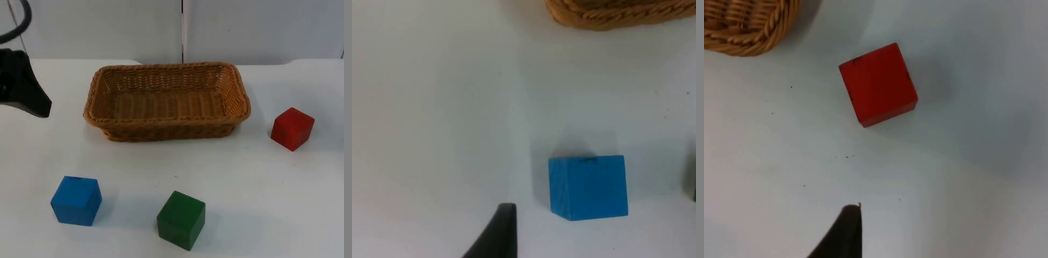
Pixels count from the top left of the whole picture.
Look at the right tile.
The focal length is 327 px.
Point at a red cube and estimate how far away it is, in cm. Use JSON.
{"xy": [878, 84], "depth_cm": 24.9}
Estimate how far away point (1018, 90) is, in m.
0.292
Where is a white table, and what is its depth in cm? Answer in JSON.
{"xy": [962, 177], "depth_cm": 28.8}
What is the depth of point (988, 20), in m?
0.300
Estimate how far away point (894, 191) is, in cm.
29.0
